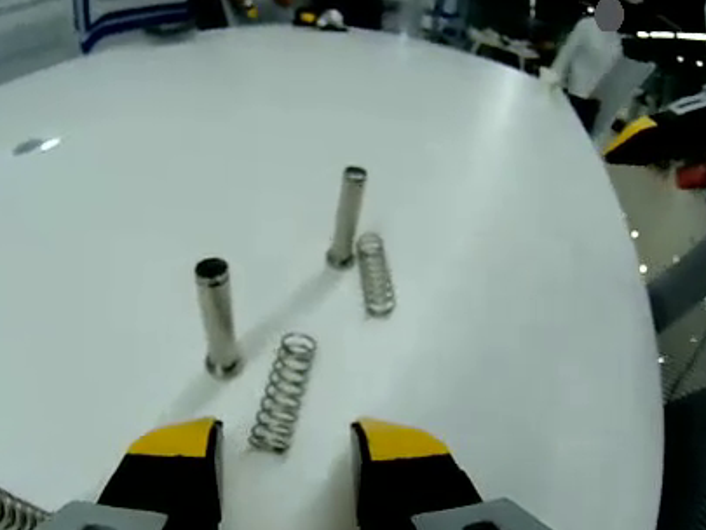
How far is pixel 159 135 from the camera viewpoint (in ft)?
1.014

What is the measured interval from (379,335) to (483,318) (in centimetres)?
6.5

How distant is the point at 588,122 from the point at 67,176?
4.341ft

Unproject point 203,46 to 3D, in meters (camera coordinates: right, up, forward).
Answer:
(-0.339, 0.530, 0.724)

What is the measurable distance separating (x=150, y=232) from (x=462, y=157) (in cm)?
30.8

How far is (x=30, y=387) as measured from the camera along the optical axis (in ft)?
0.361

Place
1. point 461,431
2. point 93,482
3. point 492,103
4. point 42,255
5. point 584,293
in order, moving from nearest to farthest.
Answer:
1. point 93,482
2. point 461,431
3. point 42,255
4. point 584,293
5. point 492,103

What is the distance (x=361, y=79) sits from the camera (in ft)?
1.875

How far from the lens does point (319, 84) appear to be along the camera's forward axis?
505mm

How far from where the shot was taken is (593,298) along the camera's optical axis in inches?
9.00

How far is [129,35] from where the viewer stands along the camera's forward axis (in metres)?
1.606

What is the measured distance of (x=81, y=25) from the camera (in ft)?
4.210

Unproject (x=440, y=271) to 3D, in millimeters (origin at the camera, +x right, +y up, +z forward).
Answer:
(53, -4, 222)

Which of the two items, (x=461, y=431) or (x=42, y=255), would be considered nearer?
(x=461, y=431)

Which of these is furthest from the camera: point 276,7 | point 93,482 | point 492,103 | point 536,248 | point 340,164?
point 276,7

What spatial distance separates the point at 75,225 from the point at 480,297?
26.0 cm

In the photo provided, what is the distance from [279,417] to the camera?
135mm

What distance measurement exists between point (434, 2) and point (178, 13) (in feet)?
7.166

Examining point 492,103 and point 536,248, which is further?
point 492,103

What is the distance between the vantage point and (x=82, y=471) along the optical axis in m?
0.095

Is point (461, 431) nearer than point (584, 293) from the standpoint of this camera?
Yes

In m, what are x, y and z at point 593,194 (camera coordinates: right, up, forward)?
(0.300, 0.080, 0.379)

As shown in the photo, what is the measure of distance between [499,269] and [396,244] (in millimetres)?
72
